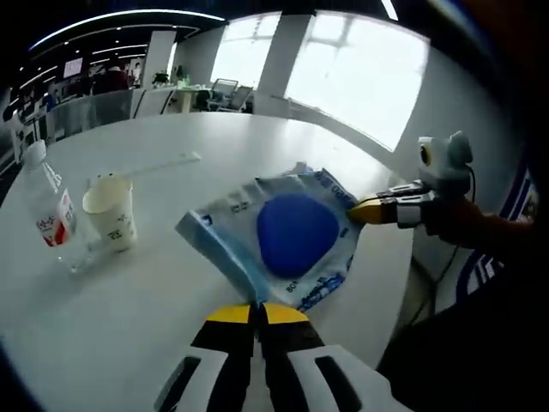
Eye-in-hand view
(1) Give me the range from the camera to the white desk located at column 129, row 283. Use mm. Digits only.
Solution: 172
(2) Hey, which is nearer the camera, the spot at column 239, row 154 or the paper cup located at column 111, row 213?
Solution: paper cup located at column 111, row 213
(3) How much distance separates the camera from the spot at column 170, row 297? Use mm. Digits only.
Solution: 182
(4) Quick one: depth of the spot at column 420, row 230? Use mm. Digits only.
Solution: 1559
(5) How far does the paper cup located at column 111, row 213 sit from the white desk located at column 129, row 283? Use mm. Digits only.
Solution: 91
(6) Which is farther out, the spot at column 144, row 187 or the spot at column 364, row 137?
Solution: spot at column 364, row 137
